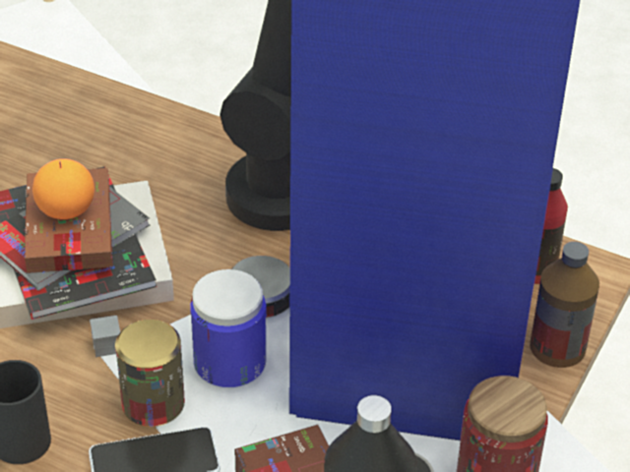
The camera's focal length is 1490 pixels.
**Question:** Using depth, how far is the bottle at <565, 309> from the block at <104, 335>?
**Answer:** 55 cm

**Question:** Find the depth of the block at <104, 335>.
**Answer:** 179 cm

**Question:** The spot at <583, 117> farther than the box at <70, 235> by?
**Answer:** 141 cm

